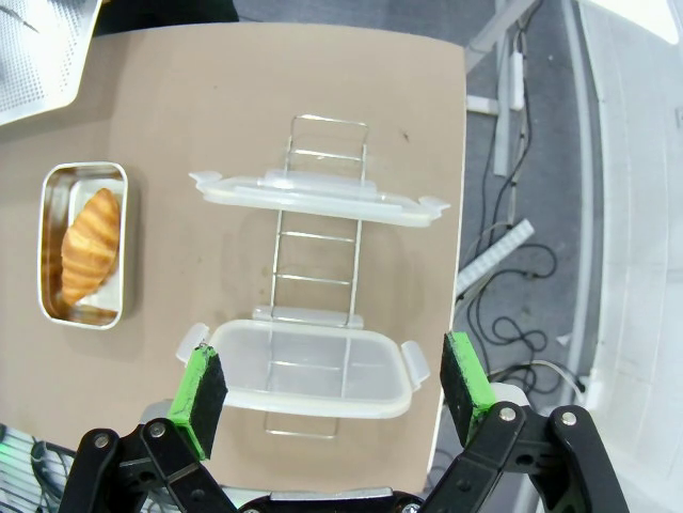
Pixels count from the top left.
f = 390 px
depth at the spot at <407, 459>	43.9 centimeters
sensor-to-spot at <350, 446> distance	43.6 centimeters
the spot at <585, 123> z-depth	152.2 centimeters
the spot at <131, 328> observed depth	42.4 centimeters
